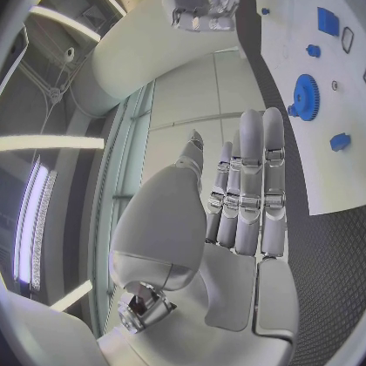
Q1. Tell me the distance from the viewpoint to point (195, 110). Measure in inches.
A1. 45.7

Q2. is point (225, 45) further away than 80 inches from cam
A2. No.

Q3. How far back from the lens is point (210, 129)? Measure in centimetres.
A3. 106.3

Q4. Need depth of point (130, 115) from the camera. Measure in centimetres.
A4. 203.3

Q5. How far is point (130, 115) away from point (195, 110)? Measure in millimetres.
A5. 1503

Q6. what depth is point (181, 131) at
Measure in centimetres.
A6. 118.9

